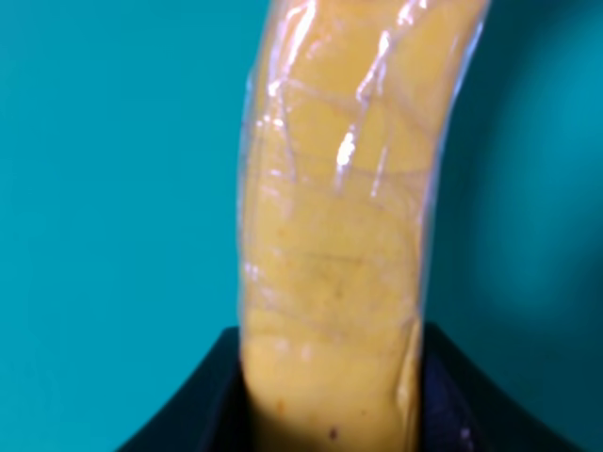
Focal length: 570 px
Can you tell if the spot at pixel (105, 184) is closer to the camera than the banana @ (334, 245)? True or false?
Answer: False.
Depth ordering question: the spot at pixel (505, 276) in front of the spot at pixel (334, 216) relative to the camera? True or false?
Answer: False.
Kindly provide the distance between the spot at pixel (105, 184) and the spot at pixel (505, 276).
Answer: 10.5 centimetres.
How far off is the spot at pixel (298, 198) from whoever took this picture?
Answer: 9.4 centimetres.
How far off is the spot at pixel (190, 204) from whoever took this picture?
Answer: 14.9 centimetres.
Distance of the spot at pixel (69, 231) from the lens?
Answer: 15.2 centimetres.
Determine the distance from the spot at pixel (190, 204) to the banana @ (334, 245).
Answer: 6.5 centimetres.
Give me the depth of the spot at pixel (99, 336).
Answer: 15.2 centimetres.
